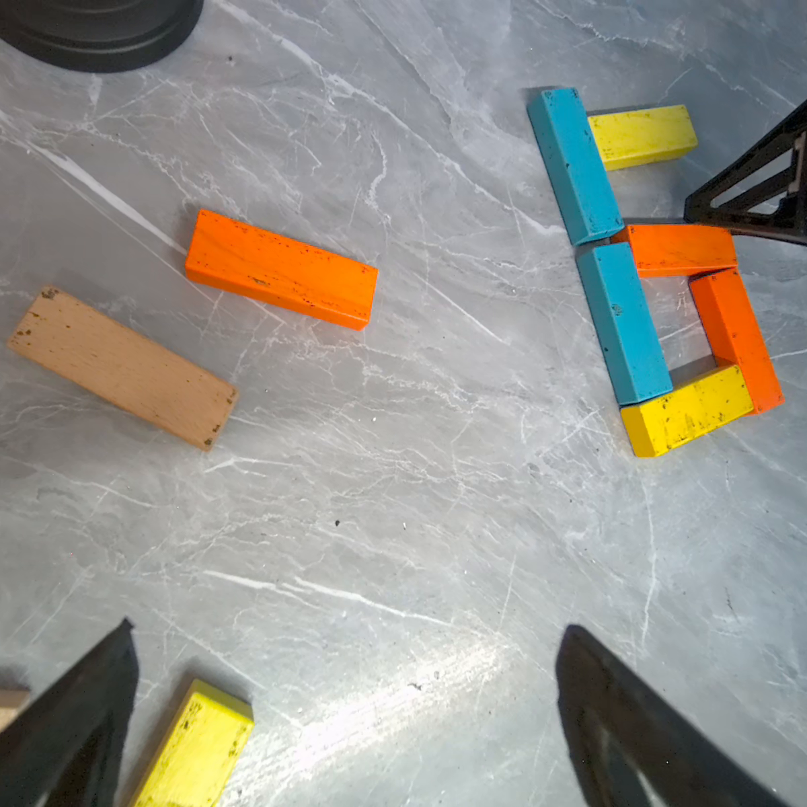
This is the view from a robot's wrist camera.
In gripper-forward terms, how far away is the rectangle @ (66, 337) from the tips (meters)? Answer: Something like 0.113 meters.
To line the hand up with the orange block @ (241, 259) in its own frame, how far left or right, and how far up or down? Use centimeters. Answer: Move 5.0 centimeters left and 4.7 centimeters up.
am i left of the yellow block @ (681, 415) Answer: Yes.
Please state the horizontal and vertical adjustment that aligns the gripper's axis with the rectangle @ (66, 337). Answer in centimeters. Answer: It's 11.6 centimeters left and 2.5 centimeters up in the gripper's frame.
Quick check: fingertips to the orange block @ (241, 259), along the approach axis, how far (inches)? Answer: Roughly 5.9 inches.
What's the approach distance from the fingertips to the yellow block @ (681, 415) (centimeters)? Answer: The yellow block @ (681, 415) is 17.1 centimeters ahead.
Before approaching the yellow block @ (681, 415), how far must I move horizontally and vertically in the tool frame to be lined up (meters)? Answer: Go 0.196 meters right and 0.042 meters down.
